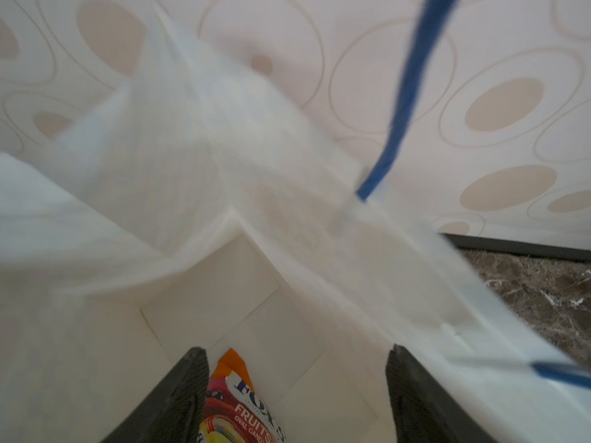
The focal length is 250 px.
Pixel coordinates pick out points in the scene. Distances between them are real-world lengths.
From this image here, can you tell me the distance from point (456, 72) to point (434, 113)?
0.039 metres

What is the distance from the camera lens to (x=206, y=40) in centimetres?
19.2

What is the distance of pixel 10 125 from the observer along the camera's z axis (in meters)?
0.280

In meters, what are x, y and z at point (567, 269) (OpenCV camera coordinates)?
(0.460, 0.076, 0.417)

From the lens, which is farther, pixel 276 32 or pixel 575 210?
pixel 575 210

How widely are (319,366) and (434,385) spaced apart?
26.4 centimetres

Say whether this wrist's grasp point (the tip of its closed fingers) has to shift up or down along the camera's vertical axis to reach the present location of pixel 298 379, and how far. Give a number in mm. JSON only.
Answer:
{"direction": "down", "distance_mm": 128}

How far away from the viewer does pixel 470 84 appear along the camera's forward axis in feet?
0.693

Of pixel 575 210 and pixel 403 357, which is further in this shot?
pixel 575 210

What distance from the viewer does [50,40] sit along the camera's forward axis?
0.198 meters

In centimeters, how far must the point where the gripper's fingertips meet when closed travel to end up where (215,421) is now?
20.7

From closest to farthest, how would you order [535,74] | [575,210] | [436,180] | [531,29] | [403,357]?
[403,357]
[531,29]
[535,74]
[436,180]
[575,210]

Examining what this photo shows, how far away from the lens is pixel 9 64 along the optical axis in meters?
0.217

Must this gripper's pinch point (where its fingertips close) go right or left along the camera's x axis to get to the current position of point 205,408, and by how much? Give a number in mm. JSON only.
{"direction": "left", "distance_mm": 86}

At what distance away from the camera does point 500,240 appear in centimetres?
43.4

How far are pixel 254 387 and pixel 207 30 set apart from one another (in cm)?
33.1

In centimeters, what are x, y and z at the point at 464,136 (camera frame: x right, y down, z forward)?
(17.8, -8.4, 26.1)

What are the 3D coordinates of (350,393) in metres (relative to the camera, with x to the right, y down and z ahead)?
(0.067, 0.196, 0.300)

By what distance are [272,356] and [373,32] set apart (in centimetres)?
31.9

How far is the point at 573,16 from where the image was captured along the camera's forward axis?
0.165 m

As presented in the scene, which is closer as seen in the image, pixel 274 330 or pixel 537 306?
pixel 274 330

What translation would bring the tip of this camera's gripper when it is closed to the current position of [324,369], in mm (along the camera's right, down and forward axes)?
(36, 121, 211)

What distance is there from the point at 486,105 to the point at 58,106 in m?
0.420

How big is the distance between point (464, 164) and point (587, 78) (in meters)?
0.113

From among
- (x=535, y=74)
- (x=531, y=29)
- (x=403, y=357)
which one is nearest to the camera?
(x=403, y=357)

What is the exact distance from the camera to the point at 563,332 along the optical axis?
37.1 cm

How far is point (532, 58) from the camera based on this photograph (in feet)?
0.623
